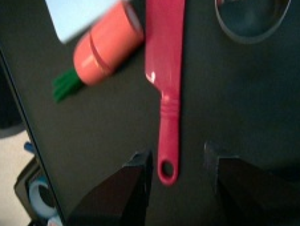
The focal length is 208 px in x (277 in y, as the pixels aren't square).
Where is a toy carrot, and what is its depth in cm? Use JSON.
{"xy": [104, 44], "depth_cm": 19.9}
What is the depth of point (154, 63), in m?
0.215
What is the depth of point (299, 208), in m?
0.073
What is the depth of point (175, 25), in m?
0.199
